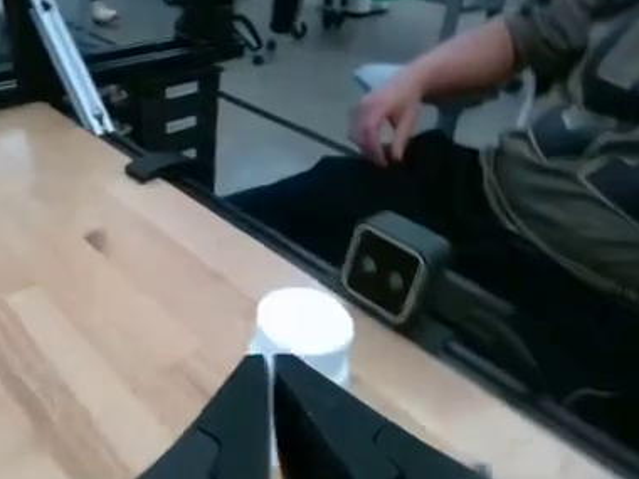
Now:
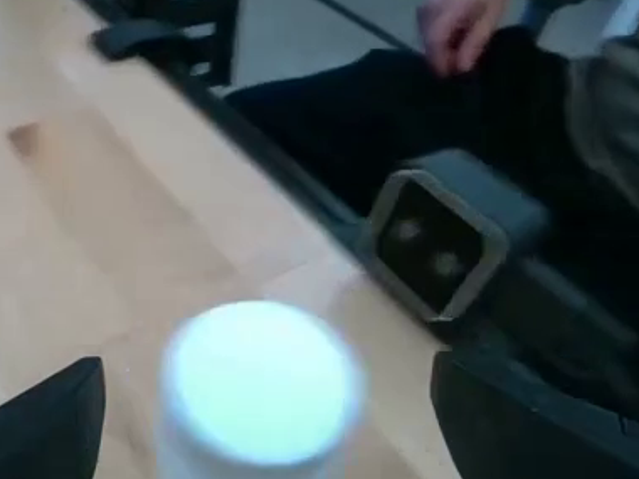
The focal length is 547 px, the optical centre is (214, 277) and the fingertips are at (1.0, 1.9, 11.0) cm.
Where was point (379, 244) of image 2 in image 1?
[350, 279]
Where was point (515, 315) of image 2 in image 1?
[444, 308]
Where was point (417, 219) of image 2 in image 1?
[372, 255]
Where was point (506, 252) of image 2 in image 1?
[428, 265]
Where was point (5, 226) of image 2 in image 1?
[99, 293]
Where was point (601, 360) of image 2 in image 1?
[496, 325]
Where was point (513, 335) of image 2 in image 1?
[448, 324]
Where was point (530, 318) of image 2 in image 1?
[452, 308]
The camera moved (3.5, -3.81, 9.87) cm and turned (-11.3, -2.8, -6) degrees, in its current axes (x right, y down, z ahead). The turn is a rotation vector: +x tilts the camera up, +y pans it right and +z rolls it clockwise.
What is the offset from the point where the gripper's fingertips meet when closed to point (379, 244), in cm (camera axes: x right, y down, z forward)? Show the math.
Match in image 1: (350, 279)
Lens distortion: small
Without the rotation = (350, 279) rotated by (11.3, 2.8, 6) degrees = (386, 185)
Parallax in y = 185 − 244 = -59 px
Pixels from centre = 185 − 277 = -92 px
Depth = (focal length × move down − pixels from centre × move ahead) / parallax = (547 × (-3.81) − (-92) × 9.87) / (-59) = (-2084.07 − (-908.04)) / (-59) = -1176.03 / (-59) = 19.9 cm
Right of the camera = (x − centre x) × depth / focal length = (379 − 214) × 19.9 / 547 = 6.0 cm
Down from the camera = (y − centre y) × depth / focal length = (244 − 277) × 19.9 / 547 = -1.2 cm
Offset = (right, down, depth) − fingertips = (6.0, -1.2, 19.9) − (1.0, 1.9, 11.0) = (5.0, -3.1, 8.9) cm
If I closed now, would that point be between the fingertips? no
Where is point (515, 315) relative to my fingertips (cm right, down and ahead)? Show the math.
Match in image 1: (444, 308)
Lens distortion: small
Without the rotation = (444, 308) rotated by (11.3, 2.8, 6) degrees = (478, 225)
Parallax in y = 225 − 315 = -90 px
Pixels from centre = 225 − 277 = -52 px
Depth = (focal length × move down − pixels from centre × move ahead) / parallax = (547 × (-3.81) − (-52) × 9.87) / (-90) = (-2084.07 − (-513.24)) / (-90) = -1570.83 / (-90) = 17.5 cm
Right of the camera = (x − centre x) × depth / focal length = (515 − 214) × 17.5 / 547 = 9.6 cm
Down from the camera = (y − centre y) × depth / focal length = (315 − 277) × 17.5 / 547 = 1.2 cm
Offset = (right, down, depth) − fingertips = (9.6, 1.2, 17.5) − (1.0, 1.9, 11.0) = (8.6, -0.7, 6.5) cm
If I closed now, would that point be between the fingertips? no
